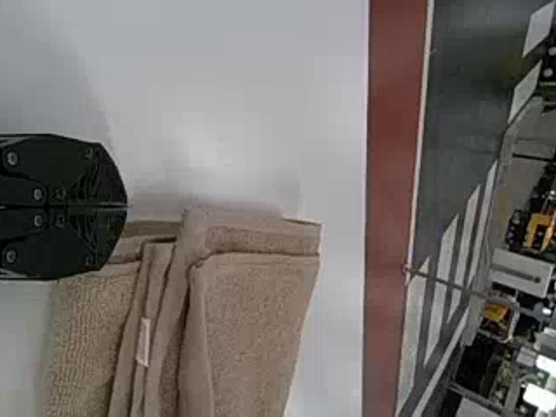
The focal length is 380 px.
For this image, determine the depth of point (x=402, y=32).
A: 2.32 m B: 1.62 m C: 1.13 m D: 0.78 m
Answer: A: 2.32 m
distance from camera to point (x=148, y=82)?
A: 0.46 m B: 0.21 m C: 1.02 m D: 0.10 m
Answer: B: 0.21 m
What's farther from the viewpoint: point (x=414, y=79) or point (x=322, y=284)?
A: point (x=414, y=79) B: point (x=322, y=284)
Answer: A: point (x=414, y=79)
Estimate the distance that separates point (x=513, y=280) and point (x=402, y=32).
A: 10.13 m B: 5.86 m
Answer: B: 5.86 m
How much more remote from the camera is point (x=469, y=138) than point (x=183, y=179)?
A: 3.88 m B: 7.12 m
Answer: A: 3.88 m
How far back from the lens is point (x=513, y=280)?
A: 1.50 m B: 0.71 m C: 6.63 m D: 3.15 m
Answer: C: 6.63 m
